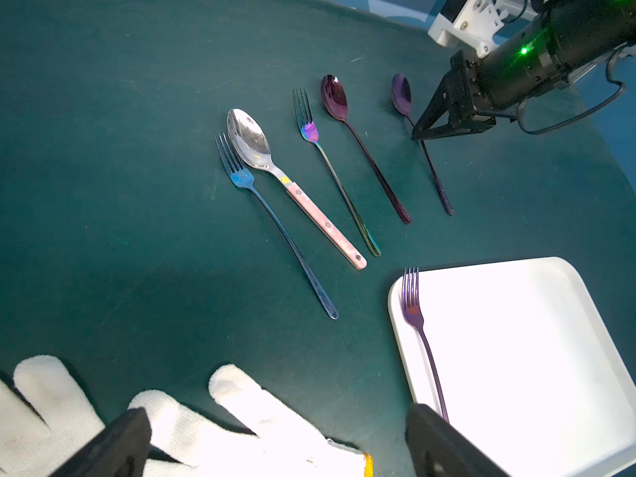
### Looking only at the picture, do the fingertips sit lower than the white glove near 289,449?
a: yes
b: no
b

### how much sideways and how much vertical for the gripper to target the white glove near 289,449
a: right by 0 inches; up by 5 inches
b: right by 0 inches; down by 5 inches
b

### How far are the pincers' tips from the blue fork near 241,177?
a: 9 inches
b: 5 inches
a

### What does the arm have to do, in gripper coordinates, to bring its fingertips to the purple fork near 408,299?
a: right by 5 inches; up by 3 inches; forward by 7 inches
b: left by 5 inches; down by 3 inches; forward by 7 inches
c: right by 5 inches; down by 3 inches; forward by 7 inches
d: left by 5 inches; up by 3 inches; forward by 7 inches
c

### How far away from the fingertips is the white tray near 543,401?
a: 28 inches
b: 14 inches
b

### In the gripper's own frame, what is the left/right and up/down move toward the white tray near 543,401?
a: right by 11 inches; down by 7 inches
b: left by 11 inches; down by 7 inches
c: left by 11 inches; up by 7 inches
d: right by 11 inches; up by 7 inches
a

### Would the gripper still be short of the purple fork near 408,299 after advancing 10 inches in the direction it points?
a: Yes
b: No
b

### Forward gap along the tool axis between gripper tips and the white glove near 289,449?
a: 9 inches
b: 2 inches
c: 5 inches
b

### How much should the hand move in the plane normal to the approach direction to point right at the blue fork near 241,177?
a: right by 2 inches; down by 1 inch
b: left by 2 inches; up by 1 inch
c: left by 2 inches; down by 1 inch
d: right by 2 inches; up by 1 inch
b

